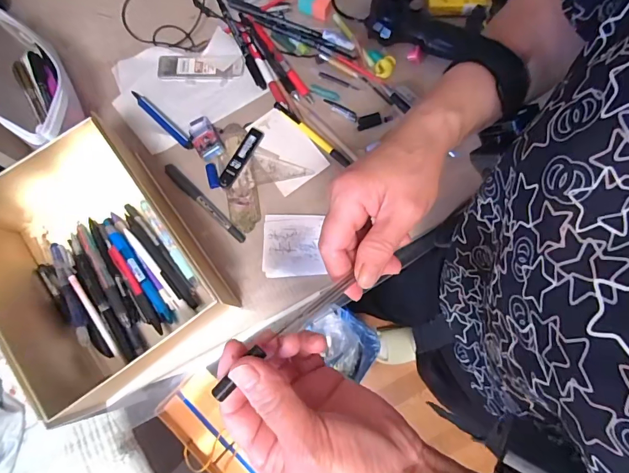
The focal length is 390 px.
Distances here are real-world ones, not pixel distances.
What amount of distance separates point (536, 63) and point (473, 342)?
0.224 meters

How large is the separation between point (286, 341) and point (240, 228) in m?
0.261

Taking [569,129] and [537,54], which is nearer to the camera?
[569,129]

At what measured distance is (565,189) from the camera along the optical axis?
0.183 meters

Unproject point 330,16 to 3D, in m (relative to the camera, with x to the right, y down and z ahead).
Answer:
(0.022, -0.304, 0.545)

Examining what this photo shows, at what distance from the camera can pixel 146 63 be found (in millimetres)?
531

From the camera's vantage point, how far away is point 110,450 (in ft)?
2.316

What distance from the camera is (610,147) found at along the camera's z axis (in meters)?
0.168

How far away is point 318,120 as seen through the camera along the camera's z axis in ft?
1.665

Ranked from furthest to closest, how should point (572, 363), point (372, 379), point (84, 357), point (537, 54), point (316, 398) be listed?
point (372, 379) → point (84, 357) → point (537, 54) → point (316, 398) → point (572, 363)

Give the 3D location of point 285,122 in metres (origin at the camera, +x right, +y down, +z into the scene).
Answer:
(-0.037, -0.145, 0.502)

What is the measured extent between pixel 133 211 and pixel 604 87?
18.04 inches

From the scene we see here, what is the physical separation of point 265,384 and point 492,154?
23.5 centimetres

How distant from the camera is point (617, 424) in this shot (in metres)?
0.156

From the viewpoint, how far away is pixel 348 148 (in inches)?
19.48

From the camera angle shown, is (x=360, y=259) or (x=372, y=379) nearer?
(x=360, y=259)

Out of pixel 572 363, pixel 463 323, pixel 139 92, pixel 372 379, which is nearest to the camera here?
pixel 572 363

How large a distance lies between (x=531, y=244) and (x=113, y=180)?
45.7 centimetres

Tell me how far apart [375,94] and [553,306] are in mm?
398

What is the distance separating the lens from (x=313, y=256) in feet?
1.533

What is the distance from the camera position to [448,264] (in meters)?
0.330

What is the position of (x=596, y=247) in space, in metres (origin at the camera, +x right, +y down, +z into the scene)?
(0.125, 0.005, 0.175)
